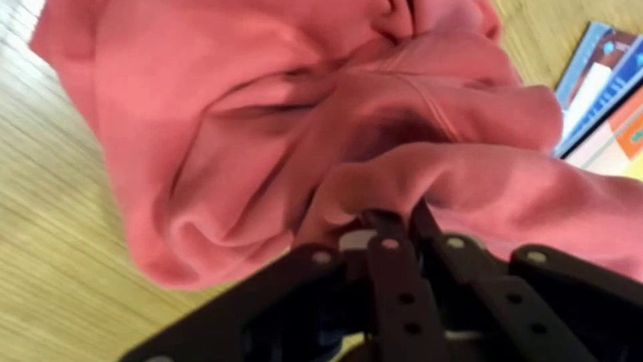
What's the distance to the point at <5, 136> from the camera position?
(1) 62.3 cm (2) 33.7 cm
2
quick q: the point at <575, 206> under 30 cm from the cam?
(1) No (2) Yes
2
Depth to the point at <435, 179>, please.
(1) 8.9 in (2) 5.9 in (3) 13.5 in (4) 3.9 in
2
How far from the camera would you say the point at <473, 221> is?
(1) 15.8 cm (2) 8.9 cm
1
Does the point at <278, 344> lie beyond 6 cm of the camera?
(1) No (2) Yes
2
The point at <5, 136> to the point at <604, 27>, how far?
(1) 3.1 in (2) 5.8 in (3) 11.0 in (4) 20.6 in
4
